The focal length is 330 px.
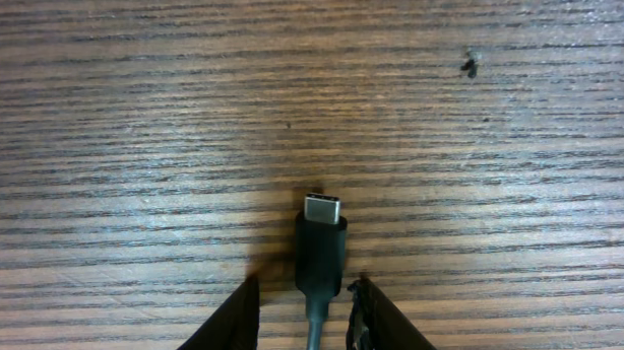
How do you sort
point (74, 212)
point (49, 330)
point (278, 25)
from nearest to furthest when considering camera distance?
point (278, 25), point (74, 212), point (49, 330)

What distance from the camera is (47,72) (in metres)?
0.07

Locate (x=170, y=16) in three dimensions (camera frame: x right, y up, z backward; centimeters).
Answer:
(-2.7, 3.0, -6.1)

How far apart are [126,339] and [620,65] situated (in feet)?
0.49

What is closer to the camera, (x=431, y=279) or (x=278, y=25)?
(x=278, y=25)

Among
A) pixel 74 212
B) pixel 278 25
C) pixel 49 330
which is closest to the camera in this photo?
pixel 278 25

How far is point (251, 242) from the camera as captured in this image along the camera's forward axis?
0.287 ft

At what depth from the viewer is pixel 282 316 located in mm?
101

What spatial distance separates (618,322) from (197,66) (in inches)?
5.55

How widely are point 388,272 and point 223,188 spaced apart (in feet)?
0.17

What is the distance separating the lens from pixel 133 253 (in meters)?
0.09

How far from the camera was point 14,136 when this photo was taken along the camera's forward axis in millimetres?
73

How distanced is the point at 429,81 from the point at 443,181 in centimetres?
2.4

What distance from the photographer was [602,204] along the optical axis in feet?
0.27

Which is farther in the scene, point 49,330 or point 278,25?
point 49,330

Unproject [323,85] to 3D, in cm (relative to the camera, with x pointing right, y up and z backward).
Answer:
(0.2, 1.8, -6.8)

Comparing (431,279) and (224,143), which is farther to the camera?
(431,279)

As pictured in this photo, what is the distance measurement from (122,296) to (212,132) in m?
0.06

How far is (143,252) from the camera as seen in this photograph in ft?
0.29

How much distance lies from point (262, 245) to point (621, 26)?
89 mm

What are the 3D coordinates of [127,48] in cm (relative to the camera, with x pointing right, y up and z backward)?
(-3.6, 2.5, -6.4)

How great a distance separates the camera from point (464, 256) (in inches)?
3.52

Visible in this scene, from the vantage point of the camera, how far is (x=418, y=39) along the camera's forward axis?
6.3cm
